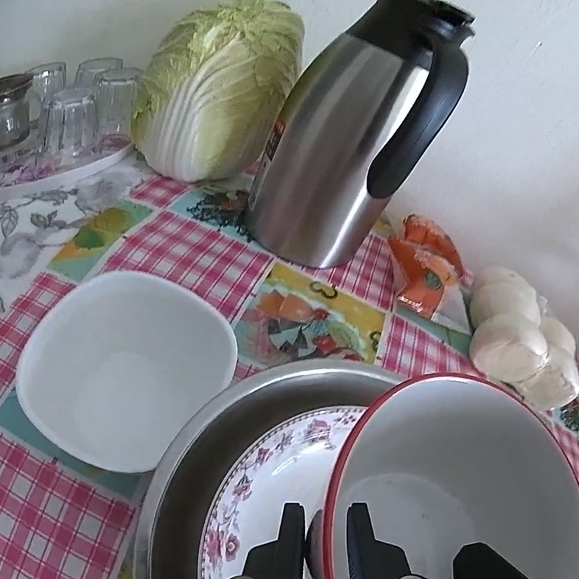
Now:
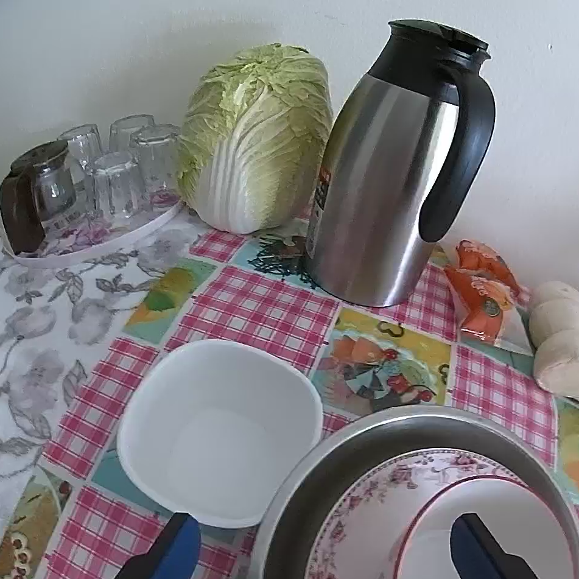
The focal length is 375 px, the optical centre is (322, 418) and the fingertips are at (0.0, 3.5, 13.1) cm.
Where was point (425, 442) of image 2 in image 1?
[345, 399]
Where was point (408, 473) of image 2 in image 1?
[326, 431]
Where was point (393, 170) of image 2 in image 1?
[350, 127]
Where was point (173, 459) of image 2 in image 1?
[76, 399]
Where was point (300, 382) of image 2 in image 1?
[218, 324]
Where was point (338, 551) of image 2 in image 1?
[242, 510]
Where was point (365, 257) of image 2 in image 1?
[308, 214]
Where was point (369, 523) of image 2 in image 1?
[280, 482]
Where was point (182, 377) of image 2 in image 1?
[93, 310]
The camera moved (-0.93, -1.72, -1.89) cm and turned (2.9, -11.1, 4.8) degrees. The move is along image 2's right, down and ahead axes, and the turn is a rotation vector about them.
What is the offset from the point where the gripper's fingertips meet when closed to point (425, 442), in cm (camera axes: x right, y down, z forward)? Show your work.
In image 1: (345, 399)
Lens distortion: small
Without the rotation = (345, 399) rotated by (-2.9, 11.1, -4.8) degrees = (419, 413)
Shift in y = 413 - 442 = -29 px
Pixels from centre = 413 - 418 = -5 px
Depth = (focal length * move down - pixels from centre * move ahead) / shift = (375 * (-1.72) - (-5) * (-1.89)) / (-29) = (-645 - 9.45) / (-29) = -654.45 / (-29) = 22.6 cm
Right of the camera = (x - centre x) * depth / focal length = (425 - 322) * 22.6 / 375 = 6.2 cm
Down from the camera = (y - centre y) * depth / focal length = (442 - 418) * 22.6 / 375 = 1.4 cm
From the fingertips = (right, down, depth) - fingertips = (6.2, 1.4, 22.6) - (0.0, 3.5, 13.1) = (6.2, -2.1, 9.5) cm
If I closed now, would that point be between the fingertips? no
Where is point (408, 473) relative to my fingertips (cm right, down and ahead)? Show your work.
In image 1: (326, 431)
Lens distortion: small
Without the rotation = (326, 431) rotated by (-2.9, 11.1, -4.8) degrees = (402, 447)
Shift in y = 447 - 473 = -26 px
Pixels from centre = 447 - 418 = 29 px
Depth = (focal length * move down - pixels from centre * move ahead) / shift = (375 * (-1.72) - 29 * (-1.89)) / (-26) = (-645 - (-54.81)) / (-26) = -590.19 / (-26) = 22.7 cm
Right of the camera = (x - centre x) * depth / focal length = (408 - 322) * 22.7 / 375 = 5.2 cm
Down from the camera = (y - centre y) * depth / focal length = (473 - 418) * 22.7 / 375 = 3.3 cm
From the fingertips = (right, down, depth) - fingertips = (5.2, 3.3, 22.7) - (0.0, 3.5, 13.1) = (5.2, -0.2, 9.6) cm
If I closed now, would that point be between the fingertips? no
